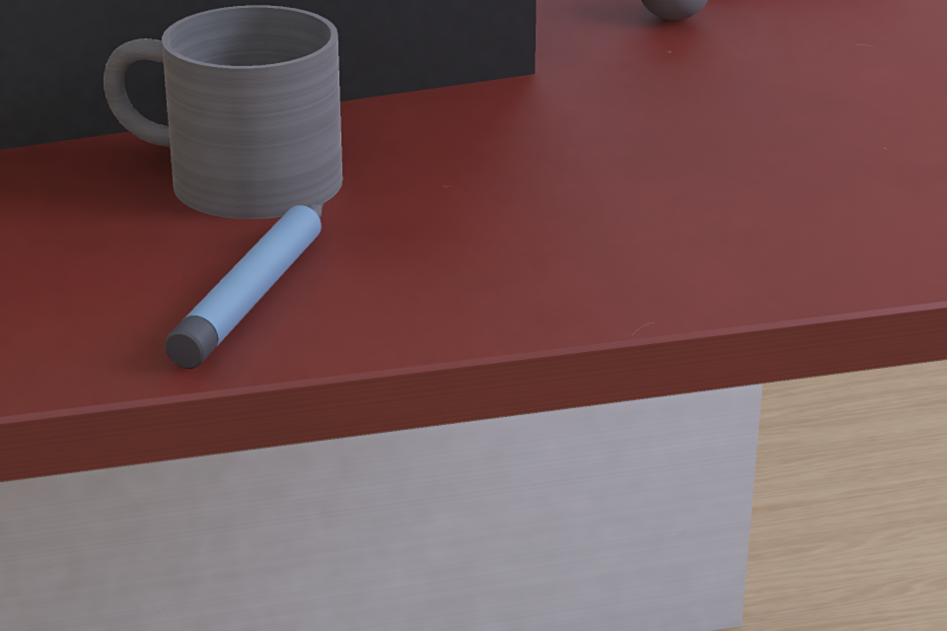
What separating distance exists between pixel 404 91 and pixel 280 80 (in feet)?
0.562

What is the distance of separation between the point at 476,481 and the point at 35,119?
1.051m

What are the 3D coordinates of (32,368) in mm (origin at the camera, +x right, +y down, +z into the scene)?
(-179, 21, 797)

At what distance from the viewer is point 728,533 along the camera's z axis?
2087 millimetres

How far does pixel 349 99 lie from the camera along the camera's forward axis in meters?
1.040

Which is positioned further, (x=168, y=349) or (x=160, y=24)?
(x=160, y=24)

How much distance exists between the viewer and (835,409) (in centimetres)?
254.7

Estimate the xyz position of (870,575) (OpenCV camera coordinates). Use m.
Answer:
(0.451, 0.295, 2.235)

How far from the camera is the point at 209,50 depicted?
95.1cm

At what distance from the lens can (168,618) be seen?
1.964 meters

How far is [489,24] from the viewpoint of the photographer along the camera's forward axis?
1050mm

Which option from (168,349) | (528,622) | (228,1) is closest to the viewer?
(168,349)

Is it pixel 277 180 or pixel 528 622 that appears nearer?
pixel 277 180

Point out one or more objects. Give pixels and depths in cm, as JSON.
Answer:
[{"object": "mug", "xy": [243, 112], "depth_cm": 89.0}]

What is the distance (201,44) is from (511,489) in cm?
110.1

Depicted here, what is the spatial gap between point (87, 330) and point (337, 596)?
3.973 feet

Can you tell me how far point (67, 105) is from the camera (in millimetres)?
986

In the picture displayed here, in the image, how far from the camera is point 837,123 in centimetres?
101.6
